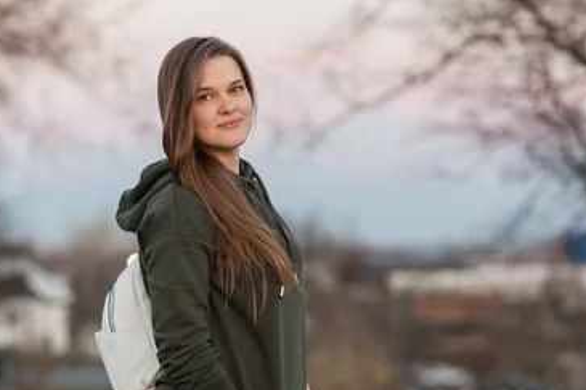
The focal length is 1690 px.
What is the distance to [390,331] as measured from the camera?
54.4m

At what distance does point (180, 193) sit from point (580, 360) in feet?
115

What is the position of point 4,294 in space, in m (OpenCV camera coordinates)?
(-12.44, 4.29, 72.67)

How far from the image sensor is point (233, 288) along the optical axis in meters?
3.26

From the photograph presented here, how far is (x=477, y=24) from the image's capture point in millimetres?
16758

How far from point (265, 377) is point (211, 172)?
0.42 meters

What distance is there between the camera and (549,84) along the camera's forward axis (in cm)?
2037

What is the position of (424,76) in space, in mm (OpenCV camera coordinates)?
(1233, -1113, 15889)

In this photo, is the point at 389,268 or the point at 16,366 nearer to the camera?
the point at 16,366

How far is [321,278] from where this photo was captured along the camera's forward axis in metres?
56.9

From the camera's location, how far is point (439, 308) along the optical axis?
7622cm

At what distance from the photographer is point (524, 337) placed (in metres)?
54.9

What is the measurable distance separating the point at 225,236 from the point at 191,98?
29 centimetres

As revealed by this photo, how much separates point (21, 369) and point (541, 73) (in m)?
29.8

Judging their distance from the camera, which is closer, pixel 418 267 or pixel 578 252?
pixel 578 252

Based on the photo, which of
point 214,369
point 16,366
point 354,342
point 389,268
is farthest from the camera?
point 389,268

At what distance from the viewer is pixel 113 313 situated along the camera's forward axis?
3380 millimetres

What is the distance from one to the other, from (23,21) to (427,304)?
55.5 meters

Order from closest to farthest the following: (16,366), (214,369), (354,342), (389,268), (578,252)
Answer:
1. (214,369)
2. (354,342)
3. (578,252)
4. (16,366)
5. (389,268)

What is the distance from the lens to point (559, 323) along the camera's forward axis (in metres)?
45.4

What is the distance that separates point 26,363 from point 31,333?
1868cm

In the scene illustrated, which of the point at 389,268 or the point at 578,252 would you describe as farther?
the point at 389,268

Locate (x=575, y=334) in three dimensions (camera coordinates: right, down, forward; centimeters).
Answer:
(651, 322, 3935)
